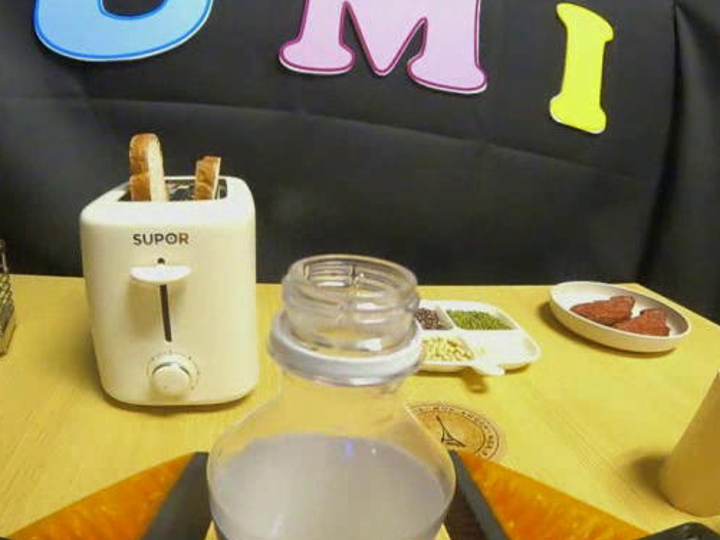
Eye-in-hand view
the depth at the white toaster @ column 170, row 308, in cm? Approx. 26.8 cm.
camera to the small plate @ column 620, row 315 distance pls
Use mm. Approx. 535 mm.
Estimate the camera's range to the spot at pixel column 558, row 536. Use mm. Approx. 88 mm.
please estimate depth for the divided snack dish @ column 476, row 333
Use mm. Approx. 451 mm.
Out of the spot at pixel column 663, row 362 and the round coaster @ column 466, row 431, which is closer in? The round coaster @ column 466, row 431.
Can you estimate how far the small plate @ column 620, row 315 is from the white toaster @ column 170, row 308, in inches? Approx. 20.6 in.
